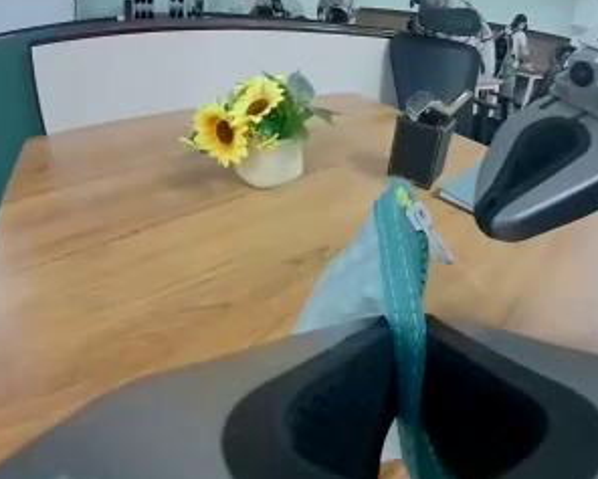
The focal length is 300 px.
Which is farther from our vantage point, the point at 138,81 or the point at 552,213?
the point at 138,81

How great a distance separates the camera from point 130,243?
1.328 feet

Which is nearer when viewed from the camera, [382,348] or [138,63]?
[382,348]

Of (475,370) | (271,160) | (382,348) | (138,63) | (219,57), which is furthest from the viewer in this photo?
(219,57)

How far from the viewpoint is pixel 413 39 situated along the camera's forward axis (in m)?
0.96

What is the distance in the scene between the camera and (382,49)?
964 millimetres

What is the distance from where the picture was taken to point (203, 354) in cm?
29.3

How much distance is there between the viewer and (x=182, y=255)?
390mm

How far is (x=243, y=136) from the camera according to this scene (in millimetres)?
419

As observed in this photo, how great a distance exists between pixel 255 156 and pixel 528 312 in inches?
17.00

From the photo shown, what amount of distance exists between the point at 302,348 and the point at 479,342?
5.3 cm

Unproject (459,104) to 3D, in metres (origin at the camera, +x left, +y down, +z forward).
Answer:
(-0.278, -0.240, 0.454)

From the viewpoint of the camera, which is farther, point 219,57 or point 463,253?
point 219,57

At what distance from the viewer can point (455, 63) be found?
41.08 inches

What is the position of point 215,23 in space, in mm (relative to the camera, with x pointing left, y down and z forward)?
(261, -546, 713)

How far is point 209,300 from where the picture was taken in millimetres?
341

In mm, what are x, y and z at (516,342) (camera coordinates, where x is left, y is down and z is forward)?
(-60, 34, 74)

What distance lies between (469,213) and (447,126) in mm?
158

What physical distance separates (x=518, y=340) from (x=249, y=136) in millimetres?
449

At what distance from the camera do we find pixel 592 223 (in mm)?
382

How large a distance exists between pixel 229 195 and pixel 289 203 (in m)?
0.10

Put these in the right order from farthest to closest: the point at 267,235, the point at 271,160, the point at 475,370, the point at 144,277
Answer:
the point at 271,160 > the point at 267,235 > the point at 144,277 > the point at 475,370

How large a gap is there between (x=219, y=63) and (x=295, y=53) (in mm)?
240
